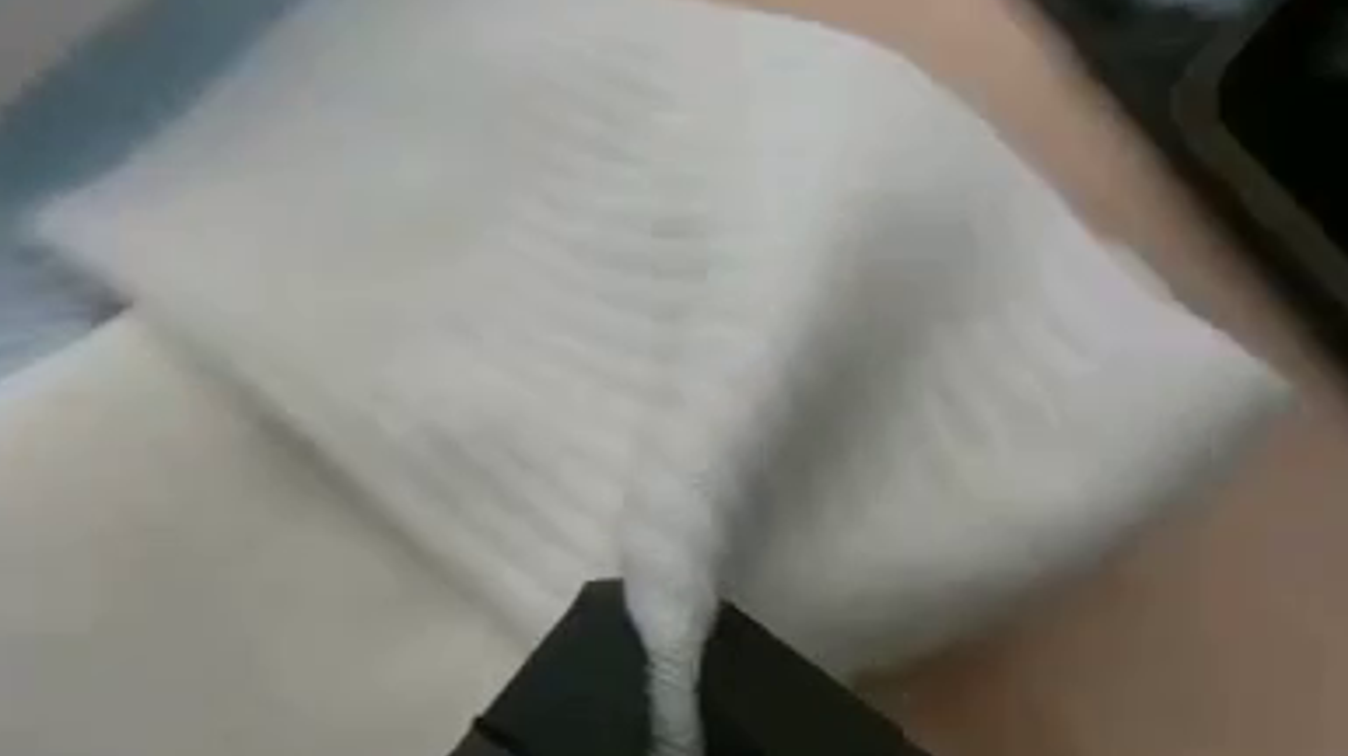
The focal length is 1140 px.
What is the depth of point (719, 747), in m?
0.08
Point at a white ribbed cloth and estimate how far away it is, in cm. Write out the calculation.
Pixel: (666, 302)
Opposite edges: (427, 550), (912, 70)
Apparent size = √((912 - 427)² + (550 - 70)²) = 682 px
True size ≈ 7.9 cm
Distance from the camera = focal length · true size / apparent size = 1140 · 7.9 / 682 = 13.2 cm
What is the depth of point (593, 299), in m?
0.13
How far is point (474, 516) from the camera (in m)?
0.12
